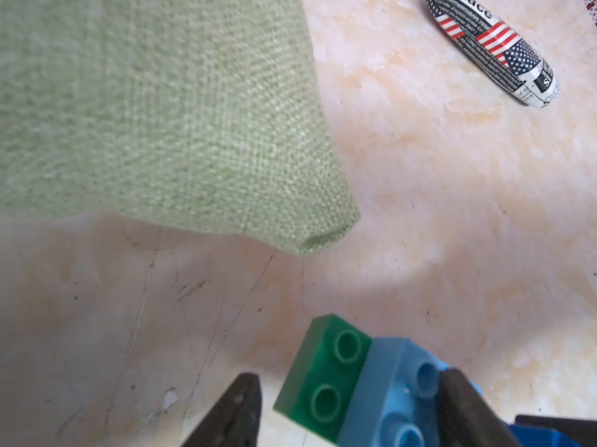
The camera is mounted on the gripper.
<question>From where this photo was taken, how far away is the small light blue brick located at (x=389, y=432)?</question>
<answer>Approx. 8.9 centimetres.</answer>
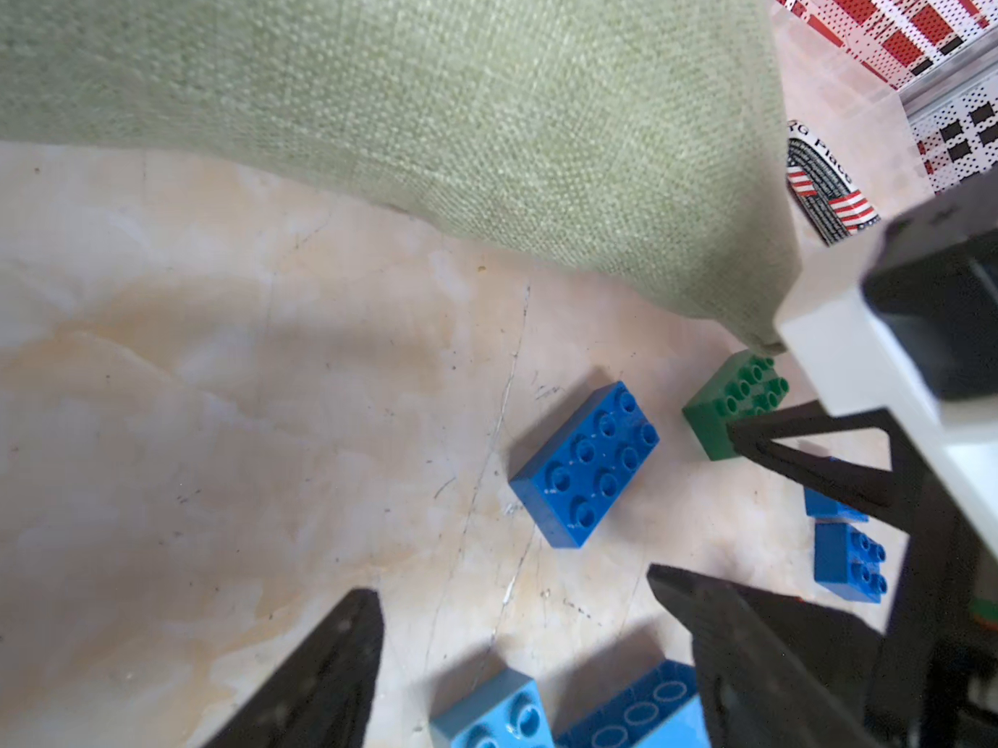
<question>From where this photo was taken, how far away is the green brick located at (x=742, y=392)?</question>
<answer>Approx. 26.2 centimetres.</answer>
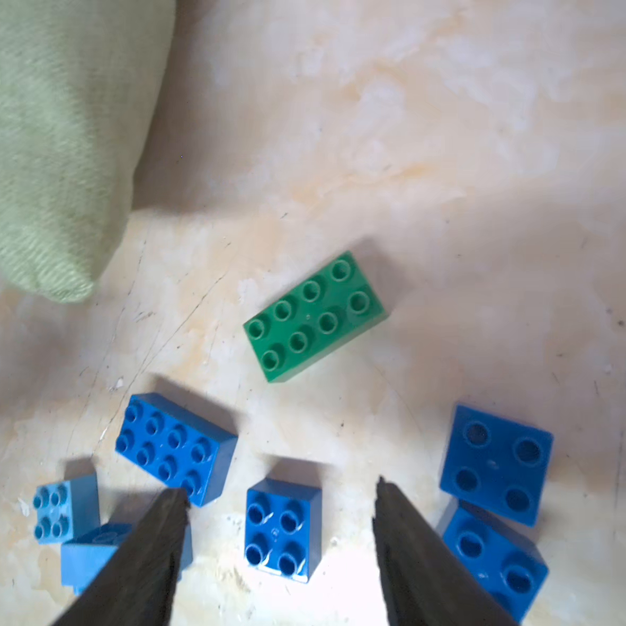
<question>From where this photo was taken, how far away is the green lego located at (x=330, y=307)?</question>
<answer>Approx. 16.5 centimetres.</answer>
